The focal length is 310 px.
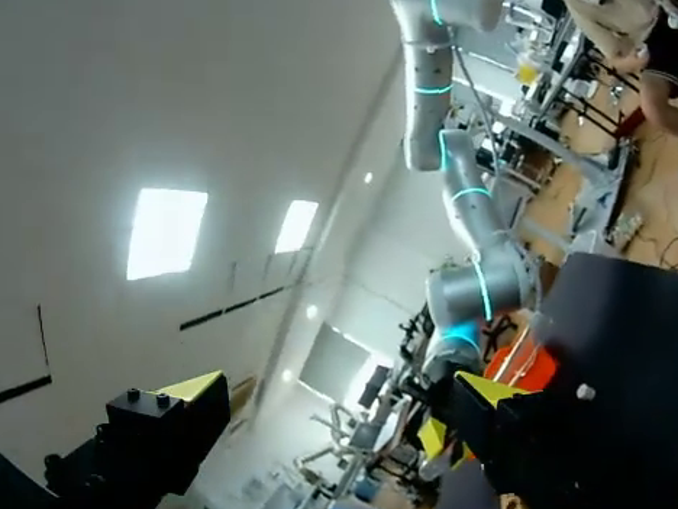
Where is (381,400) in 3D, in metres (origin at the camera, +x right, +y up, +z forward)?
(0.786, -2.674, 5.152)

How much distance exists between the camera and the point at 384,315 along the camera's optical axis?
5.509 m

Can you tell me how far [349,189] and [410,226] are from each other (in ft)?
5.098

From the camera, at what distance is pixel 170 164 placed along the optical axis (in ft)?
5.291

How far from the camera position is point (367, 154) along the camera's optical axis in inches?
160.51

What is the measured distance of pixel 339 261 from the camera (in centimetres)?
525.7

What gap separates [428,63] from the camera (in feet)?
1.566

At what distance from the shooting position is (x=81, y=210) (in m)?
1.170

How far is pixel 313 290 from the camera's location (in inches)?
184.89

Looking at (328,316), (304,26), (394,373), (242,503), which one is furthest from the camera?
(328,316)

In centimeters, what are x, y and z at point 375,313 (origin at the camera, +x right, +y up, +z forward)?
(68.2, -109.4, 557.5)

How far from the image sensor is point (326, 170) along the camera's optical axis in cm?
351.7

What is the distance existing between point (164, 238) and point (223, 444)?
4322 mm

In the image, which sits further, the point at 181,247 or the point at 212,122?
the point at 181,247

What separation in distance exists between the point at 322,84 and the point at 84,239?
2.346 meters

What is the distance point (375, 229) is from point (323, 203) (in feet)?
5.861

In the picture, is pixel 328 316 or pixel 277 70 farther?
pixel 328 316

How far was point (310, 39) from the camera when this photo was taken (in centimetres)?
208.5

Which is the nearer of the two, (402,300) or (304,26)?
(304,26)

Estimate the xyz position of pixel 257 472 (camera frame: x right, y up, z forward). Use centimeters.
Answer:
(-136.3, -359.2, 404.5)

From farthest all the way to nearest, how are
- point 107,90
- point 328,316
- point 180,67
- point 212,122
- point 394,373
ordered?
point 328,316 → point 394,373 → point 212,122 → point 180,67 → point 107,90

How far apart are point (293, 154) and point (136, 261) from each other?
172.0 centimetres

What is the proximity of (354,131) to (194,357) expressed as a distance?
317.3 centimetres
